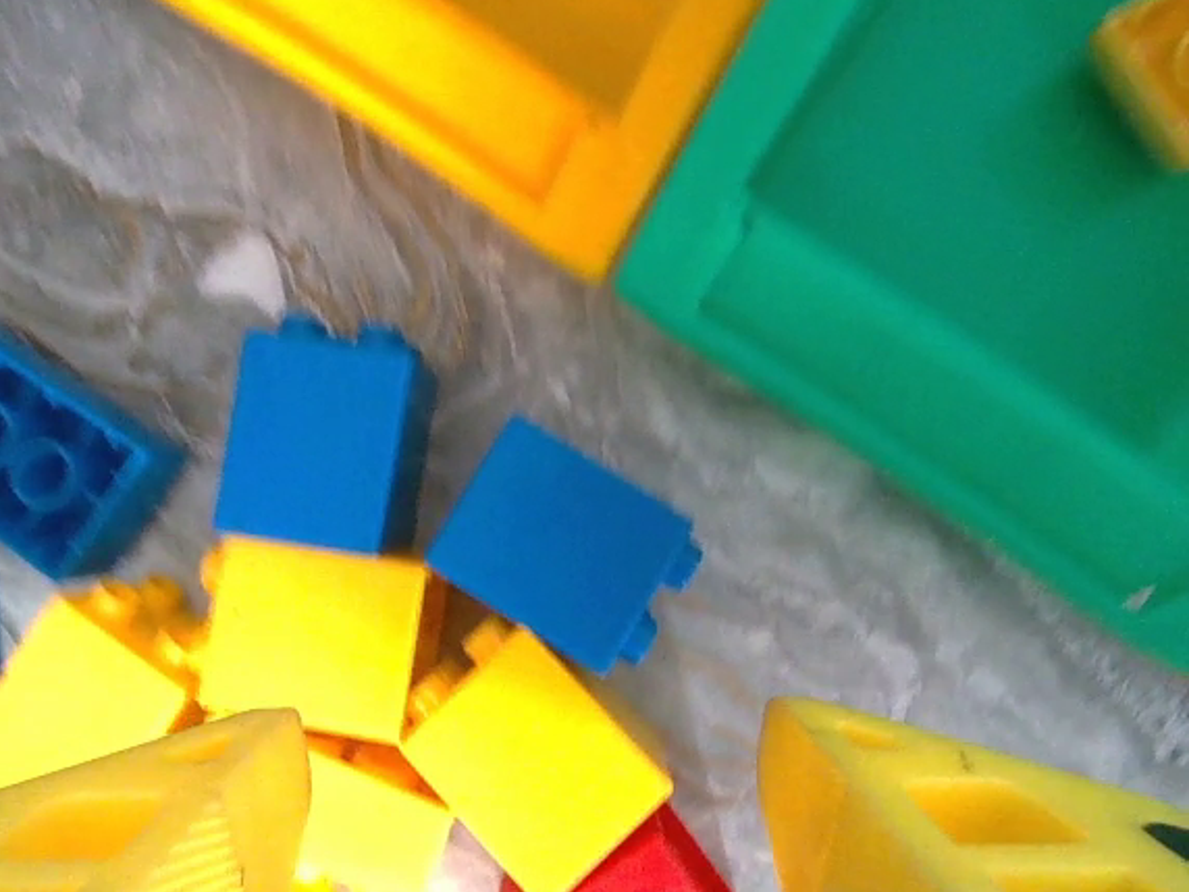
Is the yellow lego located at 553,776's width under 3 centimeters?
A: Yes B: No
B

